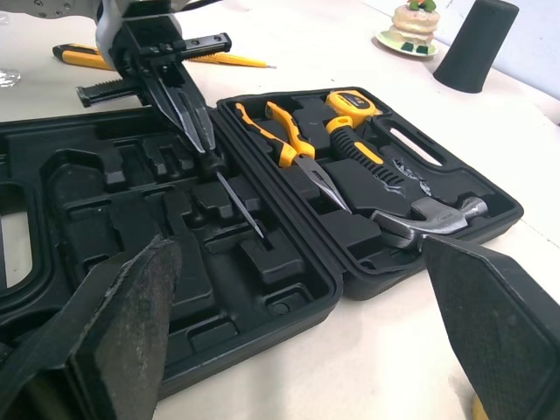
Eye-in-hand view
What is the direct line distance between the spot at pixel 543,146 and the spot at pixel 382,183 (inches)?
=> About 12.1 in
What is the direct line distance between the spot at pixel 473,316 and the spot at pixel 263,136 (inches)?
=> About 9.6 in
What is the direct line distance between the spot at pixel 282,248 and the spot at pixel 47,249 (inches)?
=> About 5.2 in
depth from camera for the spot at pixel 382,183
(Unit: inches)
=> About 10.9 in
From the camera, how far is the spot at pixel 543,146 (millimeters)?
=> About 439 mm
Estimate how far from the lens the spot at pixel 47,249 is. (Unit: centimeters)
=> About 18.5 cm
